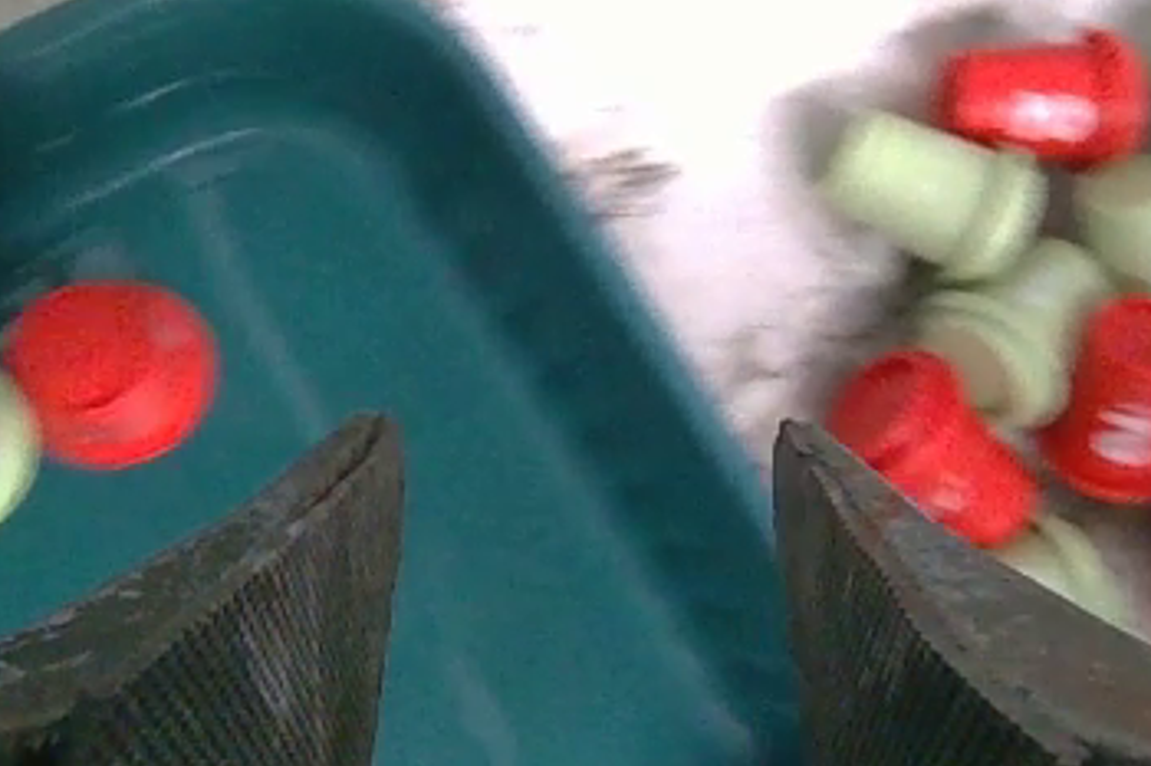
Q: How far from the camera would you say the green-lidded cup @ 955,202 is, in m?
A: Looks like 0.294 m.
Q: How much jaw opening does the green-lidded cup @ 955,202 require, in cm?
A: 2.9 cm
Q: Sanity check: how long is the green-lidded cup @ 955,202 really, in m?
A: I'd guess 0.049 m.
